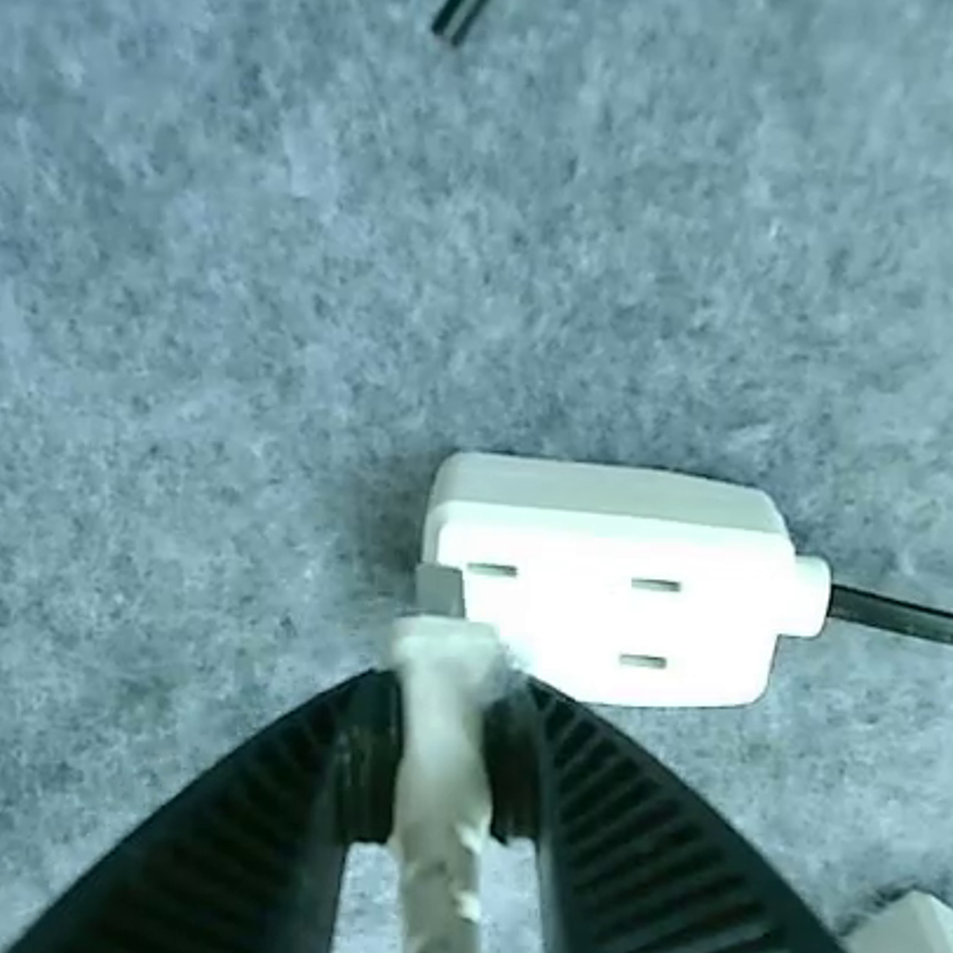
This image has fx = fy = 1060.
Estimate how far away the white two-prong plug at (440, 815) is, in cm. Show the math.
True size ≈ 1.1 cm
Endpoints: (395, 815), (492, 816)
Size in the image = sqrt((492 - 395)^2 + (816 - 815)^2) = 97 px
Depth = focal length * true size / size in the image = 1060 * 1.1 / 97 = 12.0 cm
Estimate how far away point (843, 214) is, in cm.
14.1
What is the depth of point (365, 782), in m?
0.117
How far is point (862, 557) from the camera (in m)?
0.161
